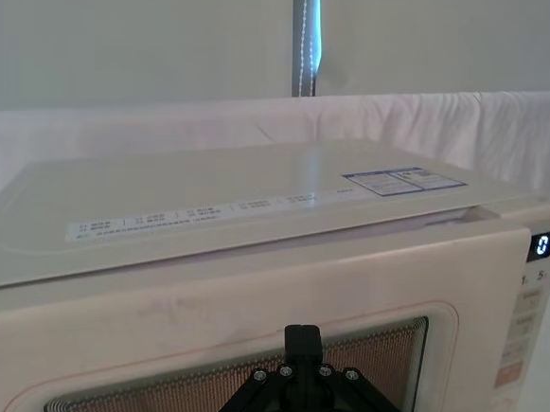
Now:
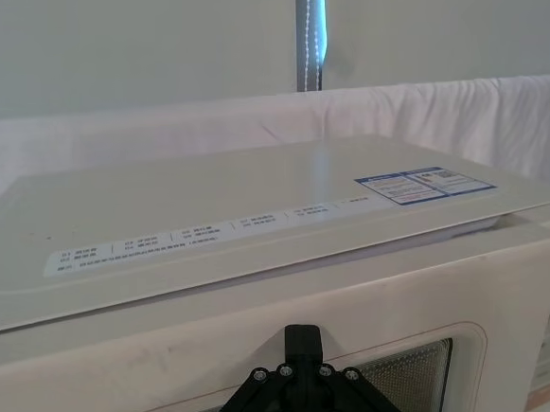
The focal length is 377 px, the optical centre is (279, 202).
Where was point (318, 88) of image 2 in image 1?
[312, 94]
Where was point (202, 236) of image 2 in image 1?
[204, 215]
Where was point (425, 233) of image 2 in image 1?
[401, 218]
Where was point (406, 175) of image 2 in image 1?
[389, 173]
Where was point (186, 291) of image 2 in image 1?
[192, 255]
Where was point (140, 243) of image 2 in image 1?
[149, 219]
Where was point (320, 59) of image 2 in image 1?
[314, 67]
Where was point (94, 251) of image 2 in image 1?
[108, 224]
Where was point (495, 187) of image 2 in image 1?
[466, 184]
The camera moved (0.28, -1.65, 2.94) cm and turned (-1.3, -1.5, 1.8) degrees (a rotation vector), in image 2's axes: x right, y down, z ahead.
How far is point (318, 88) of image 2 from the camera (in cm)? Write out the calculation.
Same point in image 1: (312, 94)
Lens distortion: small
With the camera's turn undone = (312, 94) rotated by (1.3, 1.5, -1.8) degrees = (319, 83)
Parallax in y = 83 - 88 = -5 px, too small to triangulate
Depth by eye ≈ 79.3 cm
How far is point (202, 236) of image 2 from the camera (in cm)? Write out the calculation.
Same point in image 1: (204, 215)
Lens distortion: small
With the camera's turn undone = (204, 215) rotated by (1.3, 1.5, -1.8) degrees = (215, 209)
Parallax in y = 209 - 236 = -27 px
Pixels from centre = 209 - 202 = 7 px
Depth = (focal length · move down - pixels from centre · move ahead) / parallax = (377 · (-1.65) - 7 · 2.94) / (-27) = (-622.05 - 20.58) / (-27) = -642.63 / (-27) = 23.8 cm
